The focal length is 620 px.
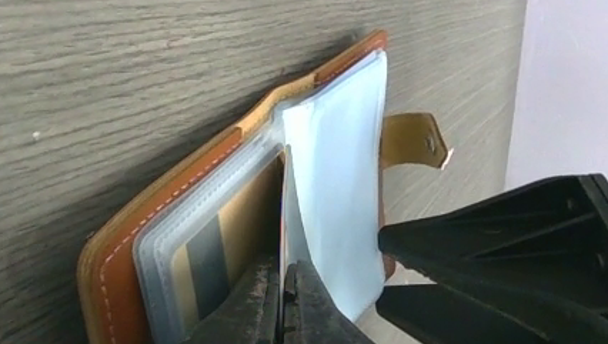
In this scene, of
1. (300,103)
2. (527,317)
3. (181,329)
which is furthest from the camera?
(527,317)

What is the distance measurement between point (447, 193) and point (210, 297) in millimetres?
287

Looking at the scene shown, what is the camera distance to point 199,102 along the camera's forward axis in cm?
14.1

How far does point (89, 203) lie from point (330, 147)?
8.8 cm

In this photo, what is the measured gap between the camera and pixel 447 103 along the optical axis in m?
0.363

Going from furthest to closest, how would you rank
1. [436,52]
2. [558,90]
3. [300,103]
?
[558,90] > [436,52] > [300,103]

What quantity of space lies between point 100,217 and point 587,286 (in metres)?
0.157

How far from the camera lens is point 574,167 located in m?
0.646

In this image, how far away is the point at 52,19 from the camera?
10.1 cm

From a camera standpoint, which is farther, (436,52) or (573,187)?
(436,52)

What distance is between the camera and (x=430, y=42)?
309mm

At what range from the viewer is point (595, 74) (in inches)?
24.12

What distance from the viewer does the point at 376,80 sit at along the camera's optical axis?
0.205m

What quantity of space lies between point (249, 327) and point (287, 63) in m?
0.098

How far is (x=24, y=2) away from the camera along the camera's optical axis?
0.313 ft

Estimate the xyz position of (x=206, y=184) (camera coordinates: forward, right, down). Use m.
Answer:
(0.132, -0.021, 0.003)

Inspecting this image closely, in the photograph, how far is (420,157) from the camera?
0.247 meters

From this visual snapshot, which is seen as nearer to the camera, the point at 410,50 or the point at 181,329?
the point at 181,329

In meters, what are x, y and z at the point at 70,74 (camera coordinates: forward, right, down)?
(0.106, -0.040, -0.017)

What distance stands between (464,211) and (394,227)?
0.027 meters

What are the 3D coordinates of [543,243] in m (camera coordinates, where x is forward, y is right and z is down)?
(0.215, 0.083, 0.025)

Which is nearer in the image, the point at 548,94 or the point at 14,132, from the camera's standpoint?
the point at 14,132
